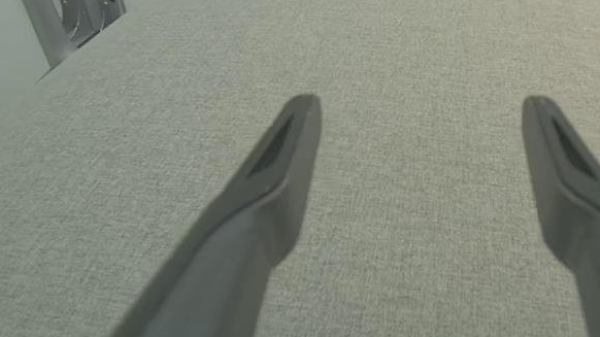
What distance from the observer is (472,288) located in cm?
20.9

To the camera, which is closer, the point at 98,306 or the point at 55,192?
the point at 98,306

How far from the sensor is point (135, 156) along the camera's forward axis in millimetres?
287

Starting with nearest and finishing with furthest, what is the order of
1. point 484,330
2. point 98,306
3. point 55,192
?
point 484,330, point 98,306, point 55,192

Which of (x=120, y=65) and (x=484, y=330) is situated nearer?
(x=484, y=330)

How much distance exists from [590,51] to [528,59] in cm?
4.9

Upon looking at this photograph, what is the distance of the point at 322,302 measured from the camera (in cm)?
21.5

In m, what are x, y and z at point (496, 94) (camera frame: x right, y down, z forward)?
(0.117, -0.043, 0.286)

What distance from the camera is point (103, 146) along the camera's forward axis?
0.971 ft

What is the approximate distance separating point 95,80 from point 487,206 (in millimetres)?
260

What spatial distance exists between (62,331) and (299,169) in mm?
171

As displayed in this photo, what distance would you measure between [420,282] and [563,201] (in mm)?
144

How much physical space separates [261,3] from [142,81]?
119 millimetres

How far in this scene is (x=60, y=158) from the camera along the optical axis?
295 mm

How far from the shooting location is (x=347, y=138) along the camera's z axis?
0.27 metres

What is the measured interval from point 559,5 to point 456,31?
109 mm

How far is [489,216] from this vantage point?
0.23 metres

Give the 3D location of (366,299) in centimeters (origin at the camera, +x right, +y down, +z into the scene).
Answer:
(2.8, 5.3, 21.3)

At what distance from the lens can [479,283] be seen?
0.21 meters

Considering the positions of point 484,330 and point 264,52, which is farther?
point 264,52

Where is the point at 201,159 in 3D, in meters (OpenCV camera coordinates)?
(-0.049, -0.006, 0.276)

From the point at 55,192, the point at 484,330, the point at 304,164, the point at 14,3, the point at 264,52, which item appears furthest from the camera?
the point at 14,3

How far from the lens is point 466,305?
0.20 m
